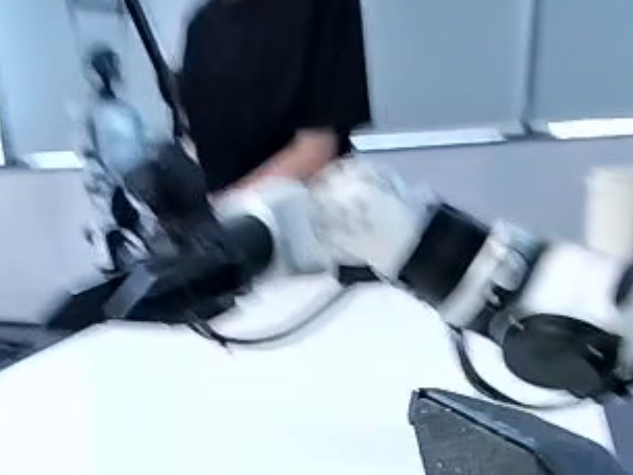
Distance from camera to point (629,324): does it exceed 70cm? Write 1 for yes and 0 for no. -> 0
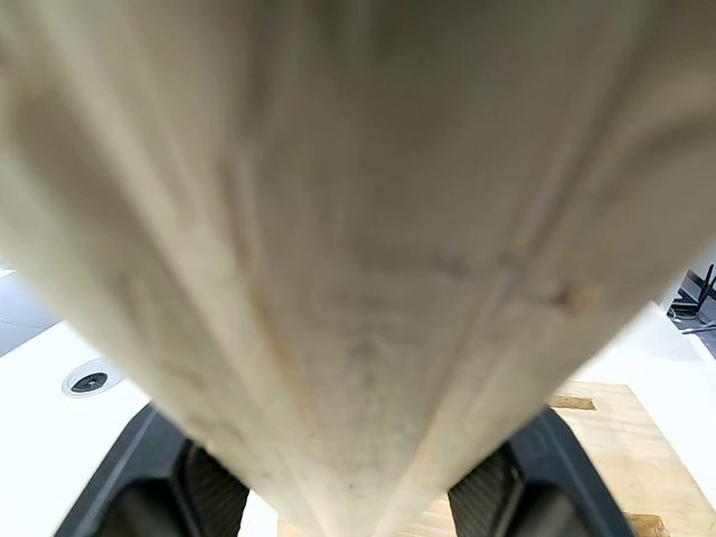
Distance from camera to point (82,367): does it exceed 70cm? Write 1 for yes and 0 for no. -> 0
